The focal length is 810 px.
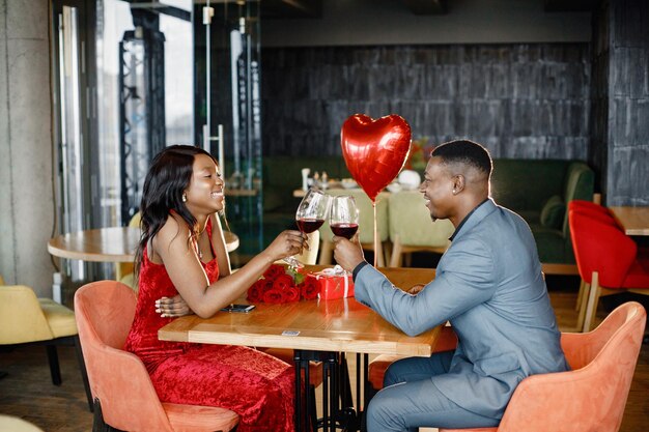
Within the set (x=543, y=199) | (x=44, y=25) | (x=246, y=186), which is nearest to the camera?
(x=44, y=25)

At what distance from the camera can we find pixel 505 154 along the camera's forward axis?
9359 mm

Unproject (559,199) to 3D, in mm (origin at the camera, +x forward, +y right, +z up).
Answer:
(7934, 2304, 163)

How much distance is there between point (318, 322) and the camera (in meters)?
2.36

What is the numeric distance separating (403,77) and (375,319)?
297 inches

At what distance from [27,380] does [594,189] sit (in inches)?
208

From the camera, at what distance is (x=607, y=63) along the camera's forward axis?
6844 mm

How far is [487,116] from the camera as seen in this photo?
9398 mm

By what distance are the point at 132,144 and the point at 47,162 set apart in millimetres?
1025

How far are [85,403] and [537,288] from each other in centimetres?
269

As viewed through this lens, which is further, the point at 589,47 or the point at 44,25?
the point at 589,47

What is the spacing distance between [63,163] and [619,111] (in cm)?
448

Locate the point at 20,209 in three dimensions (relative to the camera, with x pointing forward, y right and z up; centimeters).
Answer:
(570, -214, 4)

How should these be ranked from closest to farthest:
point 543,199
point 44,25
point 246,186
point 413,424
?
point 413,424 < point 44,25 < point 246,186 < point 543,199

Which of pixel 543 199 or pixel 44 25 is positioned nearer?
pixel 44 25

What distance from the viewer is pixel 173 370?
2.55 metres

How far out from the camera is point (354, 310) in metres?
2.54

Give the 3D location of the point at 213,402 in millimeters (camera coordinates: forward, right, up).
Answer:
(2490, -343, -575)

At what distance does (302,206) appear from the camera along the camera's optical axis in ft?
8.15

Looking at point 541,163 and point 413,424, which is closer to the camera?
point 413,424

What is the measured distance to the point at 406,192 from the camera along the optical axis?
7188 millimetres

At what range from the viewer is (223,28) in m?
6.50

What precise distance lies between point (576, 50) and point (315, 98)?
3093 millimetres
